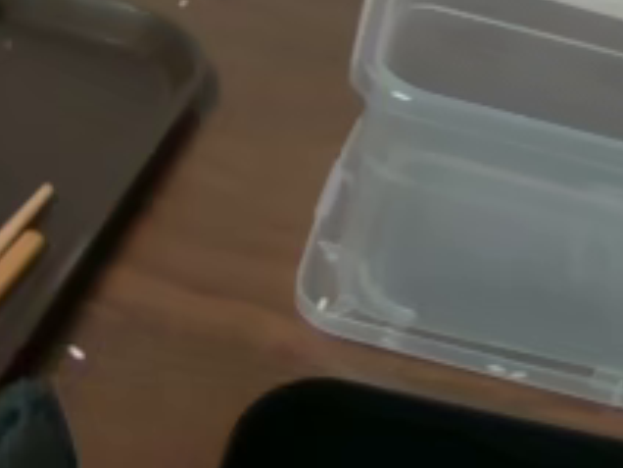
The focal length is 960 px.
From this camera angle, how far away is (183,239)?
0.365m

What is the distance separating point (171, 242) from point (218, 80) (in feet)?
0.367

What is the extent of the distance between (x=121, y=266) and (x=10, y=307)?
1.56 inches

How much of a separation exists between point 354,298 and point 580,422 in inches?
3.43

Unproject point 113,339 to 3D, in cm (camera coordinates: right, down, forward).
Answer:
(-6.0, 3.2, 32.6)

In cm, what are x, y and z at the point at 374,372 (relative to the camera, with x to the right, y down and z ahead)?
(2.2, 4.5, 32.8)

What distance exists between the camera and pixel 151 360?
322mm

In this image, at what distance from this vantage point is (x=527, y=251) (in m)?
0.306

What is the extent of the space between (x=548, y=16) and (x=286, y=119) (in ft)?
0.421

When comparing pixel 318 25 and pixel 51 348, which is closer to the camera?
pixel 51 348

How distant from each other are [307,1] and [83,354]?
26.6cm

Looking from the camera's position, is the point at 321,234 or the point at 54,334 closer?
the point at 54,334

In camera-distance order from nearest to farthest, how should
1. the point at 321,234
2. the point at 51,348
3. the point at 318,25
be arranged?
the point at 51,348
the point at 321,234
the point at 318,25

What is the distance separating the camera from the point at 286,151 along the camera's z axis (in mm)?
415

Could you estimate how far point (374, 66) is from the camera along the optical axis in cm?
27.6

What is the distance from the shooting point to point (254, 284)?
35.3cm

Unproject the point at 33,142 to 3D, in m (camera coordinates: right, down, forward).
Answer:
(-0.103, -0.036, 0.391)

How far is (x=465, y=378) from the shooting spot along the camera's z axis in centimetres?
32.8

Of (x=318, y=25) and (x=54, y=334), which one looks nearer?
(x=54, y=334)

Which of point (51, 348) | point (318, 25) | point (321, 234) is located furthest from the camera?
point (318, 25)

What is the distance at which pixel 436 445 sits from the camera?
26.8 centimetres

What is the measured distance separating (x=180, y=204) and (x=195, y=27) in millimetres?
136

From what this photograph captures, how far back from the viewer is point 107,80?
0.431 meters
